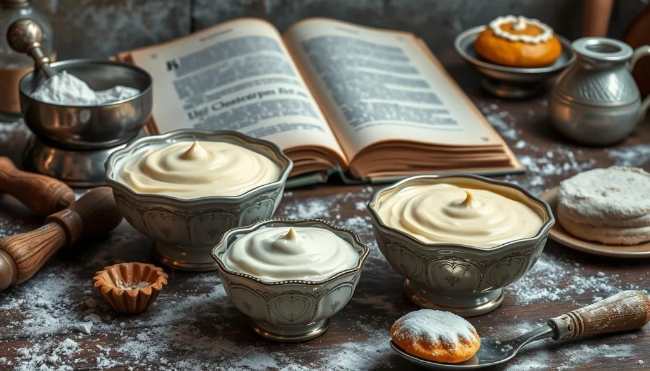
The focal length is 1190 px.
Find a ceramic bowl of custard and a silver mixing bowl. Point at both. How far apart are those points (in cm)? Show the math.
Ceramic bowl of custard: pixel (195, 189), depth ≈ 81.1 cm
Silver mixing bowl: pixel (93, 116), depth ≈ 90.3 cm
Gap in the image plane ≈ 10.3 cm
Depth gap = 90.3 − 81.1 = 9.2 cm
Distance = √(gap in the image plane² + depth gap²) = √(10.3² + 9.2²) = 13.8 cm
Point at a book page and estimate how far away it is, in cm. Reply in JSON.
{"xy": [235, 86], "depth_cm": 102.5}
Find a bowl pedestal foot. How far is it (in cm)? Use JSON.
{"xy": [454, 301], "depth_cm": 79.2}
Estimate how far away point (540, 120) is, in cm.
110.0
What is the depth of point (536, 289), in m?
0.828
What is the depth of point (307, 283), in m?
0.725
